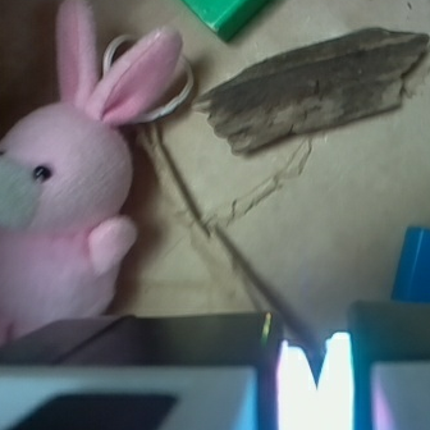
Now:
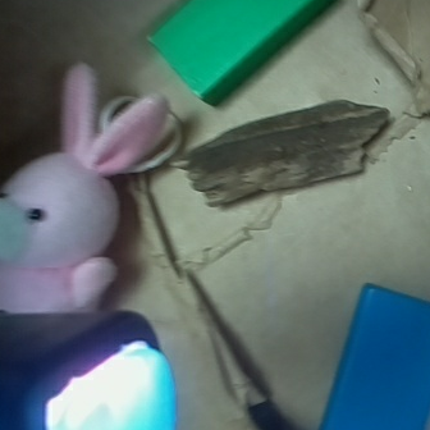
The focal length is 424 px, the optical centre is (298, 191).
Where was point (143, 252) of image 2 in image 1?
[164, 210]
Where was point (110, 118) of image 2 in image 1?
[112, 59]
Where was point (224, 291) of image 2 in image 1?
[256, 246]
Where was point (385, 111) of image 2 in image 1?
[425, 37]
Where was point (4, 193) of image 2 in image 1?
[2, 151]
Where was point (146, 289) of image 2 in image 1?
[170, 250]
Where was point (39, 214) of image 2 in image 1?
[46, 171]
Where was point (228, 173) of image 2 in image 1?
[255, 114]
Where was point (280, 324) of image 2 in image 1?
[320, 277]
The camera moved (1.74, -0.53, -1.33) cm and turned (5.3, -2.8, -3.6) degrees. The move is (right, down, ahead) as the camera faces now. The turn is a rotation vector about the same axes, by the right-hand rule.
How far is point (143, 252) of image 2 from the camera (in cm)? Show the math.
Same point in image 1: (164, 210)
Lens distortion: small
With the camera's turn undone = (164, 210) rotated by (-5.3, 2.8, 3.6) degrees = (183, 241)
Disparity in x = 183 - 143 = 40 px
Pixels from centre = 183 - 298 = -115 px
Depth = (focal length * move right - pixels from centre * move ahead) / disparity = (424 * 1.74 - (-115) * (-1.33)) / 40 = (737.76 - 152.95) / 40 = 584.81 / 40 = 14.6 cm
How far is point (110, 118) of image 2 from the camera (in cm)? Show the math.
Same point in image 1: (112, 59)
Lens distortion: small
With the camera's turn undone = (112, 59) rotated by (-5.3, 2.8, 3.6) degrees = (147, 93)
Disparity in x = 147 - 110 = 37 px
Pixels from centre = 147 - 298 = -151 px
Depth = (focal length * move right - pixels from centre * move ahead) / disparity = (424 * 1.74 - (-151) * (-1.33)) / 37 = (737.76 - 200.83) / 37 = 536.93 / 37 = 14.5 cm
